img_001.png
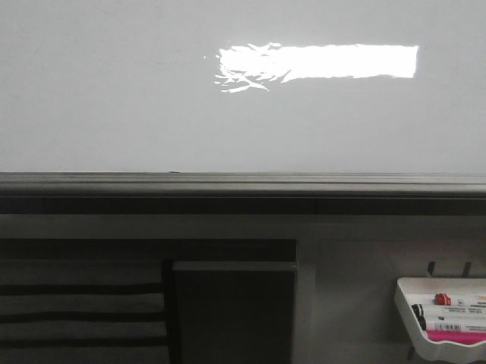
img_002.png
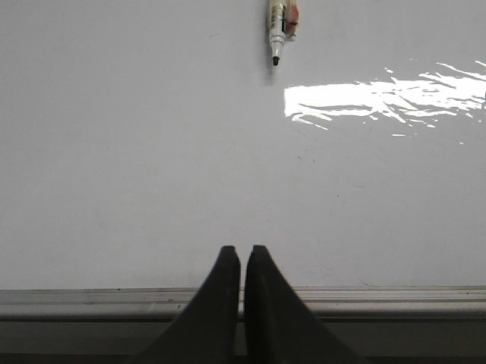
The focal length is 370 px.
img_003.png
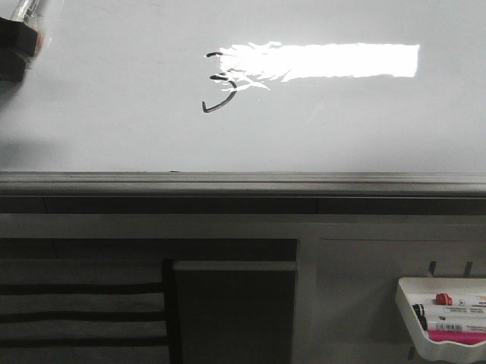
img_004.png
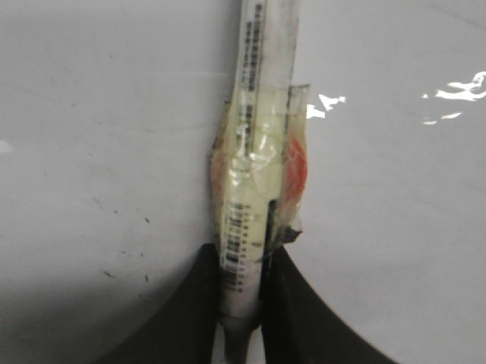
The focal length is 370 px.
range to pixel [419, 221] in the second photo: 29.4cm
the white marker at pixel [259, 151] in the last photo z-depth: 8.8cm
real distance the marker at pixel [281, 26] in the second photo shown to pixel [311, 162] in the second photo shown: 12.5cm
